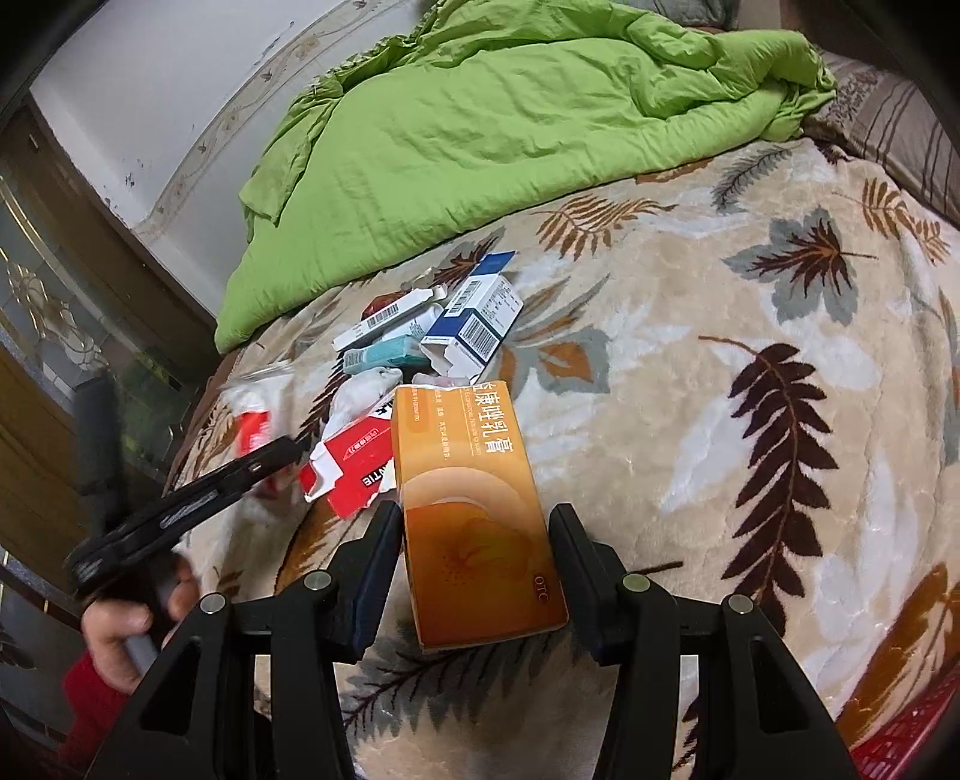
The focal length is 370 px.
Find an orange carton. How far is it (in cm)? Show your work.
Position in the image: (480, 510)
Edge pixels: (404, 523), (540, 501)
Span in the image = √((540 - 404)² + (523 - 501)²) = 138 px
True span ≈ 4.6 cm
Depth = focal length · true span / span in the image = 370 · 4.6 / 138 = 12.3 cm
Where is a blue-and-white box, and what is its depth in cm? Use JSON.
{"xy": [474, 318], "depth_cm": 26.1}
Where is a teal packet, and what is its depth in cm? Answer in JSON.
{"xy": [384, 354], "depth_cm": 27.5}
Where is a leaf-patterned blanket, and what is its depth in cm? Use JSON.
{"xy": [750, 372], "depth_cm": 15.9}
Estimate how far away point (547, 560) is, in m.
0.110
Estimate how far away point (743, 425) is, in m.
0.146
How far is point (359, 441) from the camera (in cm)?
20.2
